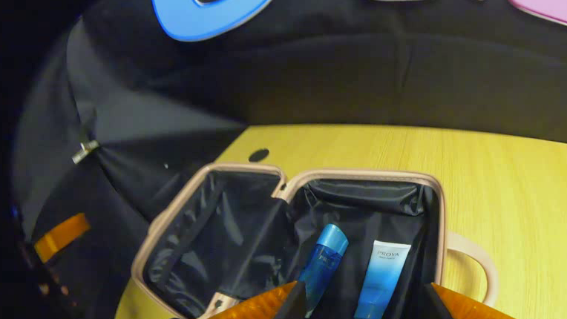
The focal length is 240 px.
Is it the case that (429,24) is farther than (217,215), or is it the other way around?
(217,215)

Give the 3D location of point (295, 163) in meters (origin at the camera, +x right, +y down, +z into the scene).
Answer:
(0.027, 0.010, 0.524)

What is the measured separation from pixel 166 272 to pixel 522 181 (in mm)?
642

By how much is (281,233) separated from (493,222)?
0.32m

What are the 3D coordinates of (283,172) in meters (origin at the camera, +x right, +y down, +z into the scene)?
(-0.001, 0.024, 0.389)

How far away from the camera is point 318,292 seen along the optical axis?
10.02 inches

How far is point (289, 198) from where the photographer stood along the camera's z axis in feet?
1.14

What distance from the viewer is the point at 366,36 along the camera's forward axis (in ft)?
1.06

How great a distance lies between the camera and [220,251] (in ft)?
1.05

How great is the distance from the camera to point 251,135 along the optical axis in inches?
28.02

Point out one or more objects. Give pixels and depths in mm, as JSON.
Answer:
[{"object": "pink-rimmed suitcase", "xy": [366, 174], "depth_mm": 316}, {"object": "yellow table", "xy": [551, 227], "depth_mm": 166}, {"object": "blue bottle", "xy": [325, 260], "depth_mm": 280}, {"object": "white-and-blue tube", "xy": [383, 271], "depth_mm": 241}]

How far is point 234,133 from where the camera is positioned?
67.1 cm

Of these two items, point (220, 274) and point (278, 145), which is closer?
point (220, 274)

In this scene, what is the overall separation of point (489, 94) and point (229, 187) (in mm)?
515

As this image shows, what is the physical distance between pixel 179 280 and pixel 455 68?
1.923 ft

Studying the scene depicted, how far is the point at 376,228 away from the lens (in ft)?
1.02

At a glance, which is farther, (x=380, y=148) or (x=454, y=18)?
(x=380, y=148)

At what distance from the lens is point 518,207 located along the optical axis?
227 mm
